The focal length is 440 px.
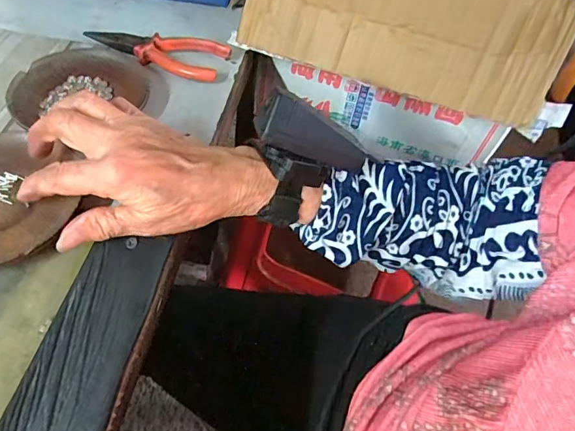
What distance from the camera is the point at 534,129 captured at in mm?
397

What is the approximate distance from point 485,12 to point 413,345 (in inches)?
10.95

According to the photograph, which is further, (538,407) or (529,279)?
(529,279)

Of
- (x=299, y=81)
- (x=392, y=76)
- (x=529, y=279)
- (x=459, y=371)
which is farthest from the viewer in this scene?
(x=299, y=81)

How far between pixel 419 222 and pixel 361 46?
18.2cm

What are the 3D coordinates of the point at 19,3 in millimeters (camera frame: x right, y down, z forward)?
(-302, -239, 446)

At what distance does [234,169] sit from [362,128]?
0.280 meters

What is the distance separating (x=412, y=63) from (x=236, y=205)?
22.9 cm

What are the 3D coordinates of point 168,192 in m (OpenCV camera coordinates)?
(-0.072, -0.014, 0.259)

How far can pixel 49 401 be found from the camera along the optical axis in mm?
222

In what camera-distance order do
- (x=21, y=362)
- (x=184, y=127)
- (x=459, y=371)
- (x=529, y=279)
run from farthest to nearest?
(x=184, y=127) → (x=529, y=279) → (x=459, y=371) → (x=21, y=362)

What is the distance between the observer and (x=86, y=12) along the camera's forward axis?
1.484 ft

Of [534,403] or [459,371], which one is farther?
[459,371]

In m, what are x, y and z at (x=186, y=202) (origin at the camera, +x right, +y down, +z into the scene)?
(-0.062, -0.009, 0.264)

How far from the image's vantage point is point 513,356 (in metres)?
0.240

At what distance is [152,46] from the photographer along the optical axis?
39.7 cm

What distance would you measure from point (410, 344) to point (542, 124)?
0.216m

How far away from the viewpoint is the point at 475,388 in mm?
253

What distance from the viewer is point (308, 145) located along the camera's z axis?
0.266 meters

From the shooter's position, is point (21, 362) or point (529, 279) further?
point (529, 279)

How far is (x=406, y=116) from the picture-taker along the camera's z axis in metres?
0.487

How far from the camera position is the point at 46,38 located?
1.348ft

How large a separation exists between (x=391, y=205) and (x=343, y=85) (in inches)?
8.51
